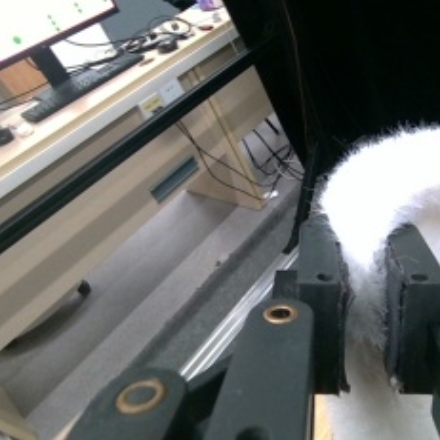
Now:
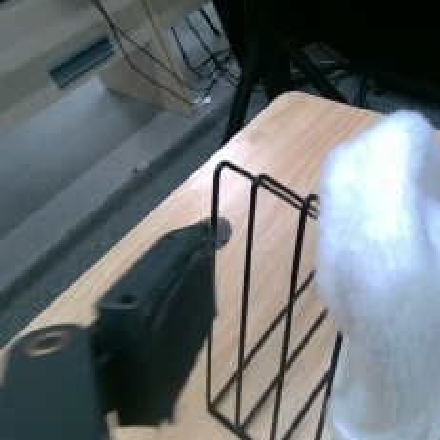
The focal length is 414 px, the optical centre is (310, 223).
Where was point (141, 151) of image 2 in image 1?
[221, 245]
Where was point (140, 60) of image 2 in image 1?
[218, 169]
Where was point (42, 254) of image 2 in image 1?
[146, 345]
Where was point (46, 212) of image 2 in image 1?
[146, 306]
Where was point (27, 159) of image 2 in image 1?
[127, 259]
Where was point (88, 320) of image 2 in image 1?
hidden
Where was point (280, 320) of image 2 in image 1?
hidden
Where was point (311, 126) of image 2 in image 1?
hidden
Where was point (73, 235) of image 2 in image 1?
[170, 326]
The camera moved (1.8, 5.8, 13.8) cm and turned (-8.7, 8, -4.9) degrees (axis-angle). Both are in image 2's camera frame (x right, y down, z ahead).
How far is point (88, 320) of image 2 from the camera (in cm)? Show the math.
Same point in image 1: hidden, so can't triangulate
Depth by eye ≈ 38.0 cm
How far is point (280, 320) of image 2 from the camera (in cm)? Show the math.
Same point in image 1: hidden, so can't triangulate
Depth by eye ≈ 35.3 cm
